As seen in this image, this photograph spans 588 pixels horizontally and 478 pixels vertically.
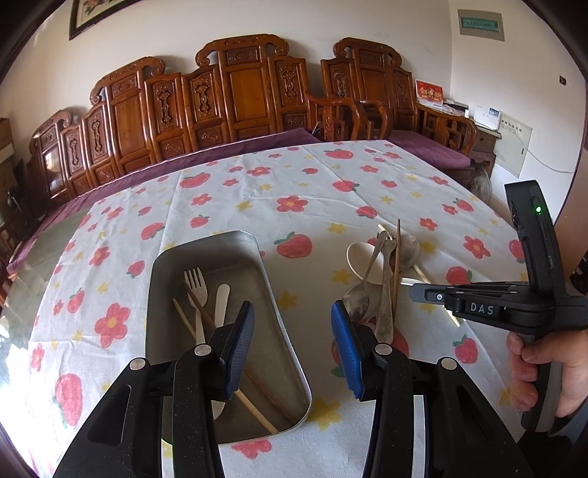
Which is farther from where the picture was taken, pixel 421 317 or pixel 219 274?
pixel 219 274

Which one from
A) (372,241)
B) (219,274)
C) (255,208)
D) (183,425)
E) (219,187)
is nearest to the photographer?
(183,425)

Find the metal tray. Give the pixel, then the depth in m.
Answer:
(223, 249), 0.260 m

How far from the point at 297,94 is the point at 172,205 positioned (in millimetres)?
1058

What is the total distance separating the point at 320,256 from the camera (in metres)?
0.292

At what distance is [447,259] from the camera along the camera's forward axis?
27.4 cm

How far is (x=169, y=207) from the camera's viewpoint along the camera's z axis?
418 mm

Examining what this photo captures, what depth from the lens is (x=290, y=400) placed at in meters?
0.161

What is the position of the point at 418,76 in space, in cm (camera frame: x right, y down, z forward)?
(93.7, -125.2, 118.8)

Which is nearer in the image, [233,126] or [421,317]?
[421,317]

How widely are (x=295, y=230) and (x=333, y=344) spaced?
0.592ft

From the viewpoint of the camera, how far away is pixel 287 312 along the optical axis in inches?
9.09

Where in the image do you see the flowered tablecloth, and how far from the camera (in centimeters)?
(294,190), 42.9 centimeters

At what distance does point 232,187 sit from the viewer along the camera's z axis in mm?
456

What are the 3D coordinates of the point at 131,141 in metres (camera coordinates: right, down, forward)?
(-0.924, -0.571, 0.959)

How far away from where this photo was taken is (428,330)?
0.198 metres

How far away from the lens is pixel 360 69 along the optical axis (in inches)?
43.18

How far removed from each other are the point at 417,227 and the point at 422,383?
0.326 meters

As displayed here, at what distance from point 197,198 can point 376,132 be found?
79.2cm
